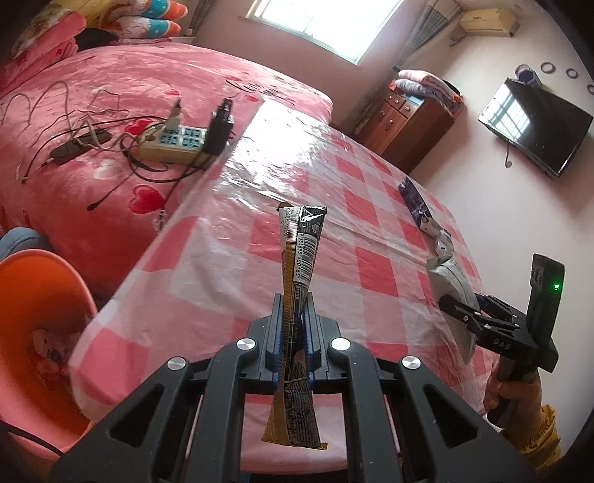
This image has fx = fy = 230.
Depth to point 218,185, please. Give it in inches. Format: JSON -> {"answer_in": 8.1}
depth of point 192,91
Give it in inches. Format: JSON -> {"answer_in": 22.0}
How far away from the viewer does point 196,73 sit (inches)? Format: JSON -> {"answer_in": 26.3}
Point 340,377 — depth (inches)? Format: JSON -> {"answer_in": 2.5}
